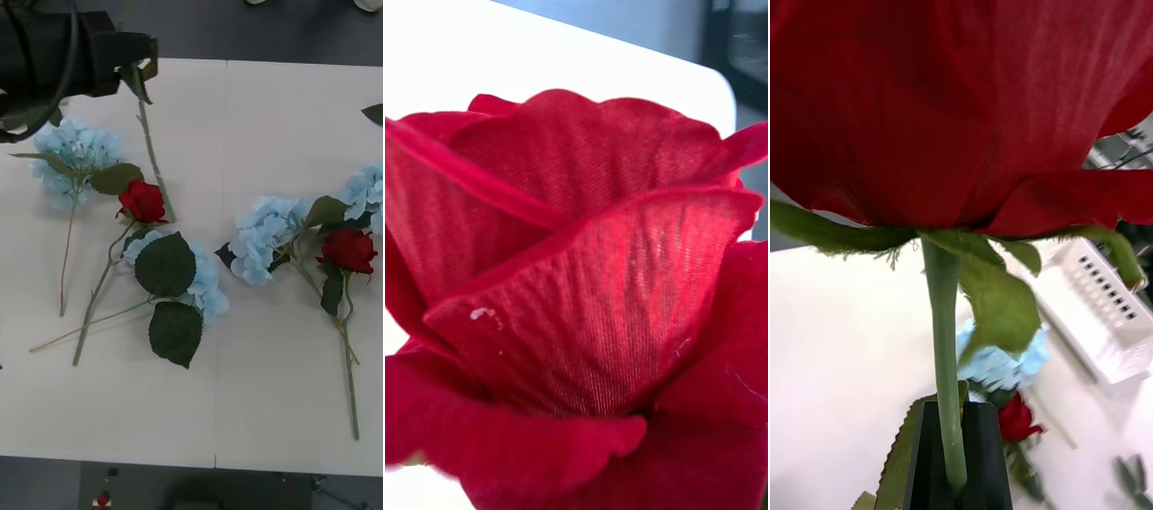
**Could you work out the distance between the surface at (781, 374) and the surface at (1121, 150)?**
Roughly 311.3 cm in a straight line.

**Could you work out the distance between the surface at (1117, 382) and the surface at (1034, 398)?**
Roughly 21.1 cm in a straight line.

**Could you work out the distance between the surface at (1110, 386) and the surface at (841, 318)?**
Roughly 57.2 cm in a straight line.

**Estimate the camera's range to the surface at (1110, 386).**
Roughly 66.9 cm.

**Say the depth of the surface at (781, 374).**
38.2 cm from the camera.

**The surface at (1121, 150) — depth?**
Estimated at 277.6 cm.

